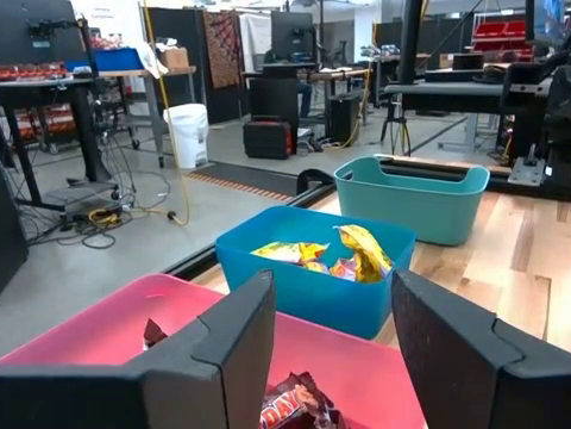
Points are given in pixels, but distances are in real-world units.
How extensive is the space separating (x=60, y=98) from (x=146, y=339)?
3.26 metres

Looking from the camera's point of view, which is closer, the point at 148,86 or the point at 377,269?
the point at 377,269

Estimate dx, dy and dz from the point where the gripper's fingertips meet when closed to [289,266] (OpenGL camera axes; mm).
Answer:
(-10, -26, -235)

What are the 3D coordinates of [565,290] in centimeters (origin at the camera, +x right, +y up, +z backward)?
(29.9, -8.1, -39.6)

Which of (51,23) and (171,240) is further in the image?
(51,23)

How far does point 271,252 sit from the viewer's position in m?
0.43

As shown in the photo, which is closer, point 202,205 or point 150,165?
point 202,205

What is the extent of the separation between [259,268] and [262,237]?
0.10m

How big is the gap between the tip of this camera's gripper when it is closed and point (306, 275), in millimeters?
232

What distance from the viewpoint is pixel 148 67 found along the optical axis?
3.40 meters

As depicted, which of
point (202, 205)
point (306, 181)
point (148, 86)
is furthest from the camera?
point (148, 86)

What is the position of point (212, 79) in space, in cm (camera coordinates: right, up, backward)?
(-84.7, 157.4, -452.6)

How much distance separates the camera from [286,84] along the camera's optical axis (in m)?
4.21

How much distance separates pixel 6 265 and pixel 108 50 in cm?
197.9

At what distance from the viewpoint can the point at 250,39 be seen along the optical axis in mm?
4491

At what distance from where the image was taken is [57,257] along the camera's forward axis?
7.868 feet

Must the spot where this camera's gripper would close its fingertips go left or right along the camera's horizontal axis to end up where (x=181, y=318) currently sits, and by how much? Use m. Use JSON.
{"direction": "left", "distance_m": 0.105}

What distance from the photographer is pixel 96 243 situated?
256.5cm

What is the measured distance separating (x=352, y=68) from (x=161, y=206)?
282.3 centimetres

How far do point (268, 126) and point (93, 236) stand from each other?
218.7cm

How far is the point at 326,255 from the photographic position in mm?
462

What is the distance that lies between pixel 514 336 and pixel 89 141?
3691mm

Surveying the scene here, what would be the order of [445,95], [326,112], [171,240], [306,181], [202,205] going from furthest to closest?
[326,112] → [202,205] → [171,240] → [445,95] → [306,181]

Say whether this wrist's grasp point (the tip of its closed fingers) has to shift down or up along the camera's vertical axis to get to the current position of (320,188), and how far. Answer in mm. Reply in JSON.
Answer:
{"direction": "up", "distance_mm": 66}

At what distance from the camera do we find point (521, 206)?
24.03 inches

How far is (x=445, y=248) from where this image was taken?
0.49m

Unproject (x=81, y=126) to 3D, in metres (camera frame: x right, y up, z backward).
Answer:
(-1.672, 0.719, -3.213)
